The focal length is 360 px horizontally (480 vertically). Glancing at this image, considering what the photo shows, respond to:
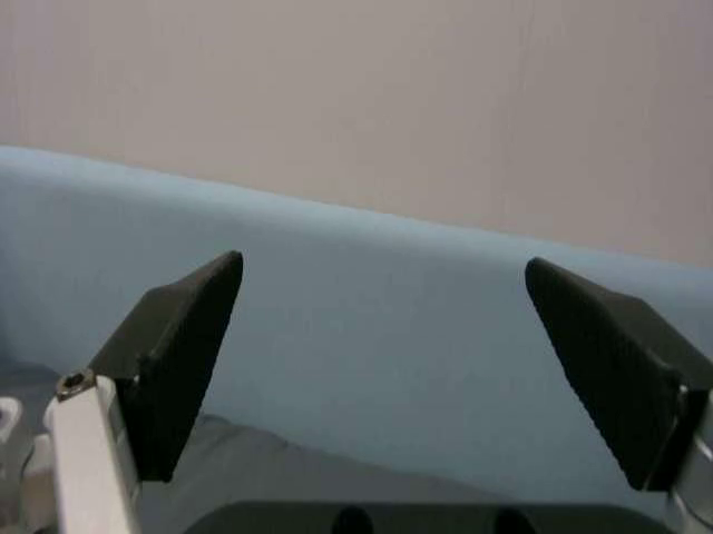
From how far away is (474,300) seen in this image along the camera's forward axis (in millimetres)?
658

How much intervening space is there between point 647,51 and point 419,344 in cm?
56.3

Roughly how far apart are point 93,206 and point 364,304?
0.578 meters

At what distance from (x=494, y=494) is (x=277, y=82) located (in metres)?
0.755

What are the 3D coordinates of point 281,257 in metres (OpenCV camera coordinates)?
(-0.140, -0.016, 0.702)

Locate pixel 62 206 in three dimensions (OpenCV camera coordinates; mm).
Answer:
(-606, -98, 747)

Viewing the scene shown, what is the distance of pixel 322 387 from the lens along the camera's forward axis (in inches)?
29.18

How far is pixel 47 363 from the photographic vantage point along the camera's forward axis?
84.3cm

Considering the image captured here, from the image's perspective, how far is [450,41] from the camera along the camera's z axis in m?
0.675

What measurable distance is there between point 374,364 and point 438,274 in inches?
7.19

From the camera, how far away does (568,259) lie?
643mm

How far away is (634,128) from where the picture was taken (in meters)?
0.658

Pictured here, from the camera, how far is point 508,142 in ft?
2.272

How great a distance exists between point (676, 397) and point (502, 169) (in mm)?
685

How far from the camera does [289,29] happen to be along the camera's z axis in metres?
0.705

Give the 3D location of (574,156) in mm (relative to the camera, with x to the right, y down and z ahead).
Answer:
(419, -160, 681)

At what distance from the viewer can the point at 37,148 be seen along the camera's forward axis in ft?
2.762

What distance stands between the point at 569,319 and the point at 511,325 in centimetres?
59.6
